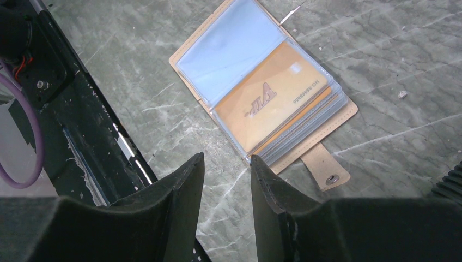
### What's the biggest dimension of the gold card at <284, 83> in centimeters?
8.7

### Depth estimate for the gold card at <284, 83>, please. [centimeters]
19.3

